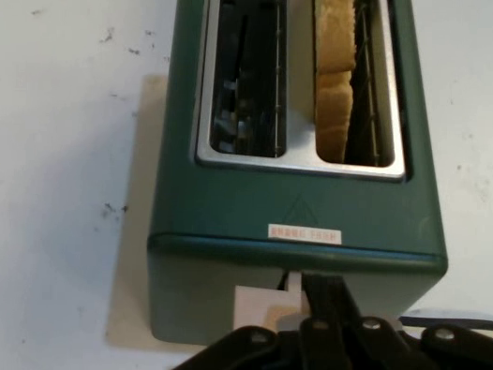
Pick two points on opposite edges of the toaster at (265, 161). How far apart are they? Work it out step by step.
True size ≈ 12.4 cm
Edges: (158, 166), (432, 155)
Size in the image = sqrt((432 - 158)^2 + (166 - 155)^2) = 274 px
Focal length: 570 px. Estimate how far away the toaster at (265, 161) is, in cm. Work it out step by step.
Distance from the camera = focal length * true size / size in the image = 570 * 12.4 / 274 = 25.8 cm
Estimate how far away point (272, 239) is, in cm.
23.2
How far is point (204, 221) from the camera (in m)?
0.23
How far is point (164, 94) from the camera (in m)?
0.46
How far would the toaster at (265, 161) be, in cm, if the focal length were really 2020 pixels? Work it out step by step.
Distance from the camera = focal length * true size / size in the image = 2020 * 12.4 / 274 = 91.4 cm
